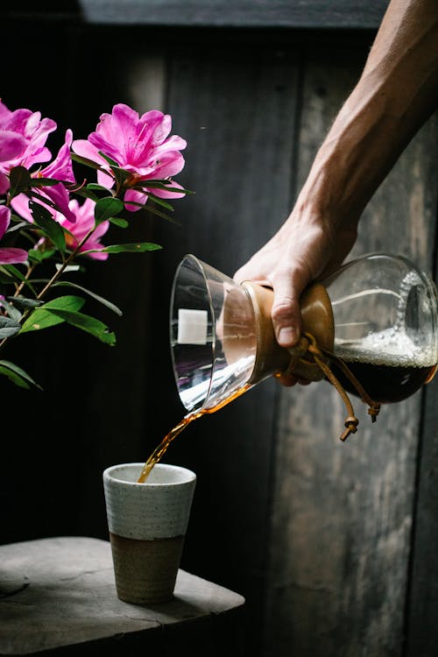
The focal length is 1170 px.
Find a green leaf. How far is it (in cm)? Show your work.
Pixel: (127, 248)
Opposite edges: (82, 251), (161, 246)
Size in the image = √((161 - 82)² + (251 - 246)²) = 79 px
Actual size ≈ 6.2 cm
Distance = focal length × actual size / size in the image = 1170 × 6.2 / 79 = 91.8 cm
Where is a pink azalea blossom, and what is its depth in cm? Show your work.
Pixel: (136, 150)
Opposite edges: (95, 129), (179, 172)
Size in the image = √((179 - 95)² + (172 - 129)²) = 94 px
Actual size ≈ 7.0 cm
Distance = focal length × actual size / size in the image = 1170 × 7.0 / 94 = 87.1 cm
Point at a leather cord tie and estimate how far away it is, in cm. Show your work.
Pixel: (320, 361)
Opposite edges: (300, 338), (372, 421)
Size in the image = √((372 - 300)² + (421 - 338)²) = 110 px
Actual size ≈ 8.6 cm
Distance = focal length × actual size / size in the image = 1170 × 8.6 / 110 = 91.5 cm
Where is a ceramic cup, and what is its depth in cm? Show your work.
Pixel: (147, 528)
Opposite edges: (144, 604), (154, 465)
Size in the image = √((154 - 144)² + (604 - 465)²) = 139 px
Actual size ≈ 10.8 cm
Distance = focal length × actual size / size in the image = 1170 × 10.8 / 139 = 90.9 cm
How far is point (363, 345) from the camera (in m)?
0.998
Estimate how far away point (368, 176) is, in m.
1.094
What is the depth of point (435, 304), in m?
1.005
